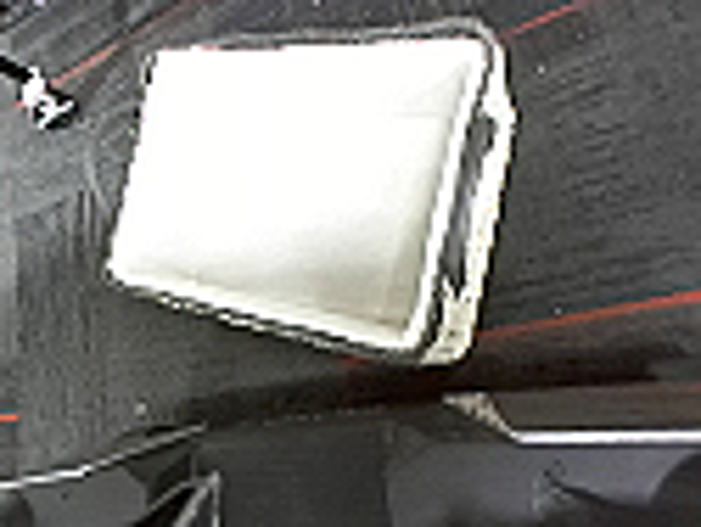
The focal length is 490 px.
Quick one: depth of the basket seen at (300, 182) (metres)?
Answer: about 0.650 metres
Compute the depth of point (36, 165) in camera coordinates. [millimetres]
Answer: about 901 millimetres
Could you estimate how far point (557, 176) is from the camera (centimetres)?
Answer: about 55.3 centimetres
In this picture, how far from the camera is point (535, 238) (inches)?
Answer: about 21.7 inches
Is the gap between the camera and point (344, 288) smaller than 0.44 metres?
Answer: no
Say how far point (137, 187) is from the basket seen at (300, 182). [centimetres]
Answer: about 20.7 centimetres
